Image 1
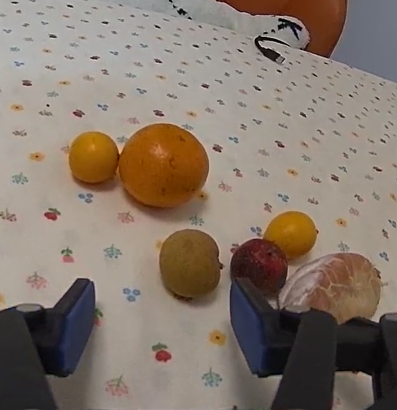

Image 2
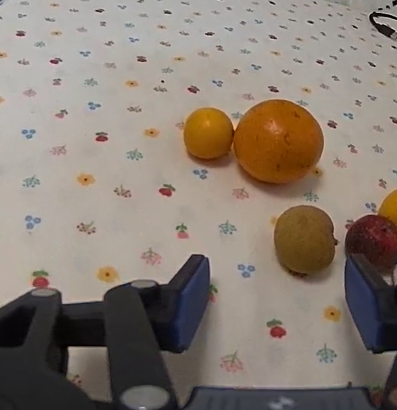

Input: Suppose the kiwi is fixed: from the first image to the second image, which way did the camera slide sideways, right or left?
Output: left
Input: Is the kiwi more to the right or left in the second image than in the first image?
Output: right
